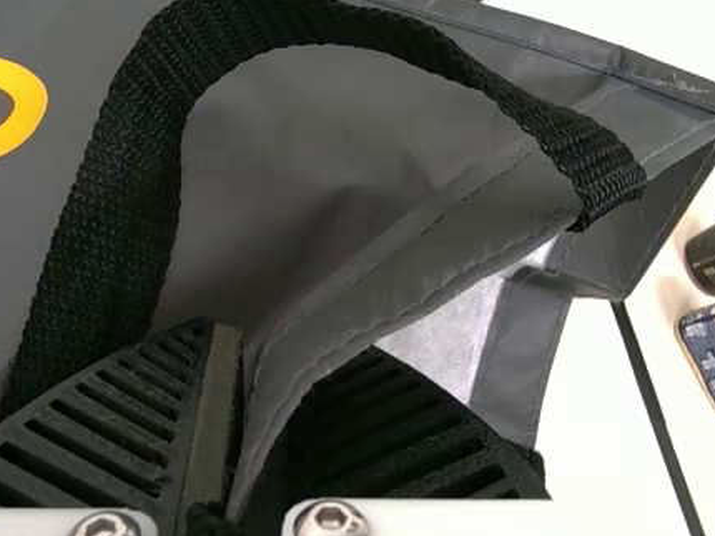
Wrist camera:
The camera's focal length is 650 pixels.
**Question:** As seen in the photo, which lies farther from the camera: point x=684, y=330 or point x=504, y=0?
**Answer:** point x=684, y=330

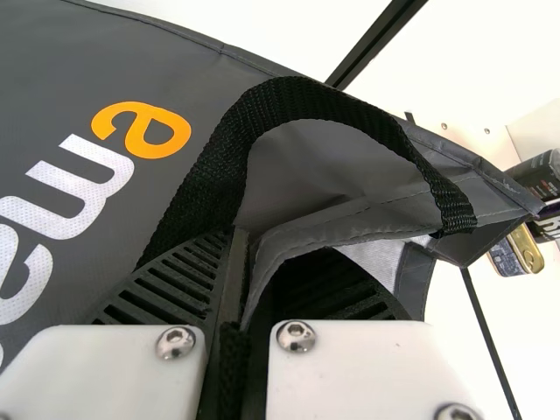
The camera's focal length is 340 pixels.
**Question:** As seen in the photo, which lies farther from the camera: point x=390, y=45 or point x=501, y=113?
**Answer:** point x=501, y=113

